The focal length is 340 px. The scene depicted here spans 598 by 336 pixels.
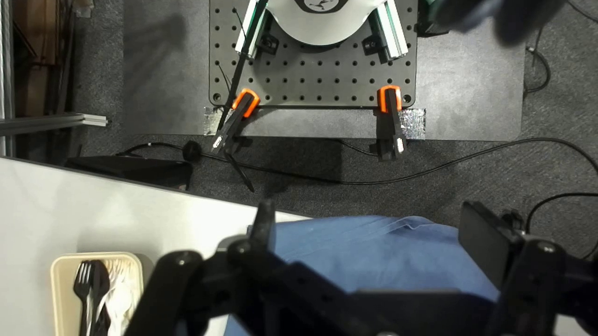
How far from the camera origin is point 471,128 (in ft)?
1.84

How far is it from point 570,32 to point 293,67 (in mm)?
1248

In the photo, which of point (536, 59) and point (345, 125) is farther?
point (536, 59)

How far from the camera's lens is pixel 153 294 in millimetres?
93

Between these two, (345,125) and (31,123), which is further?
(31,123)

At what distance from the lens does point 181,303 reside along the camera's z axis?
8.9 cm

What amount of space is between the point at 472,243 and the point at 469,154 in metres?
1.29

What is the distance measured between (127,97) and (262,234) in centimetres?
57.2

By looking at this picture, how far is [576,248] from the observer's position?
4.170 feet

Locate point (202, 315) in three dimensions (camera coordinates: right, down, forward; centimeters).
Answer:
(-3.1, 4.7, 11.0)

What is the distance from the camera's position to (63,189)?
62.2 centimetres

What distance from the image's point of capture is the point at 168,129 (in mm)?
596

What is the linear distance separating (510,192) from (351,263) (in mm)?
999

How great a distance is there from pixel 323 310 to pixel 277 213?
0.51 meters

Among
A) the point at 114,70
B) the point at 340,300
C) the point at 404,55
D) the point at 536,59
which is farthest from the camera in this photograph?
the point at 114,70

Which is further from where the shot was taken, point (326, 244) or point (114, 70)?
point (114, 70)

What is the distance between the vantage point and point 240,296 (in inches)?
4.59

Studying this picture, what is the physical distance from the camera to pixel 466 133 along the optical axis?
0.56 meters

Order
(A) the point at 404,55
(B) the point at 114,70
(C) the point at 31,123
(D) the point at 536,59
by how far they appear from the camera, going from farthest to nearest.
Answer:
(B) the point at 114,70, (D) the point at 536,59, (C) the point at 31,123, (A) the point at 404,55

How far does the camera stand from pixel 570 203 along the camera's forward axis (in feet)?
4.17

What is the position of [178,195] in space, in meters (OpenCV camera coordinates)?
(-0.217, 0.048, 0.612)

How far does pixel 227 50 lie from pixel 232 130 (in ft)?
0.43

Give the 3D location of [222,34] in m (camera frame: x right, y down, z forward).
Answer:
(-0.128, -0.221, 0.562)
